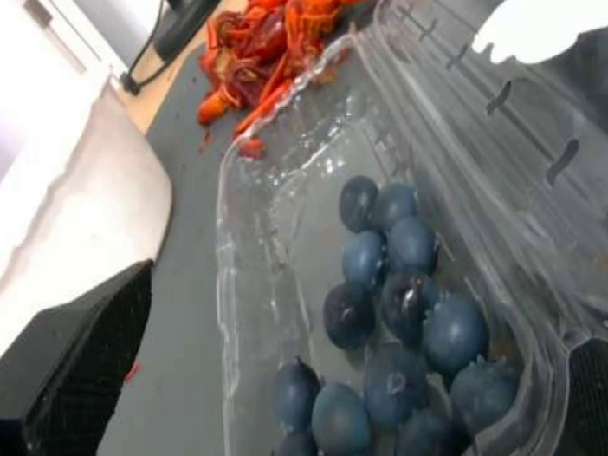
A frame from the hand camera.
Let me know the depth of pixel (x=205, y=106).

About 38.8 cm

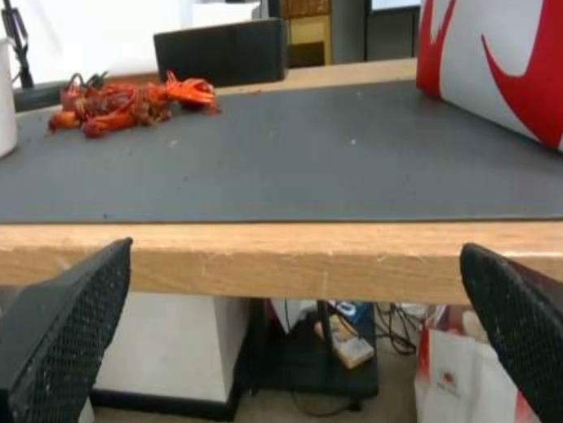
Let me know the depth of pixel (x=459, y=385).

About 93.4 cm

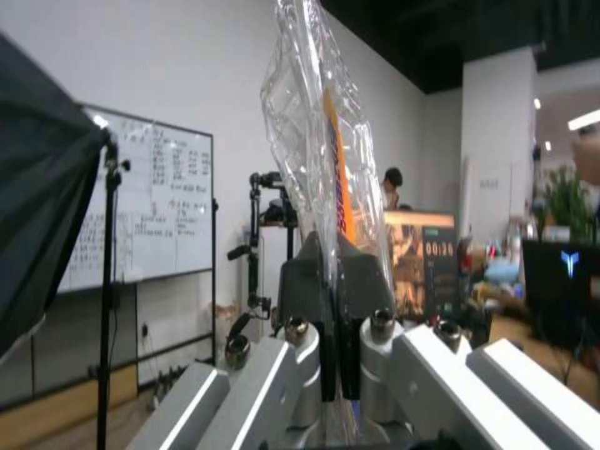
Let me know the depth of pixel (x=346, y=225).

About 14.8 cm

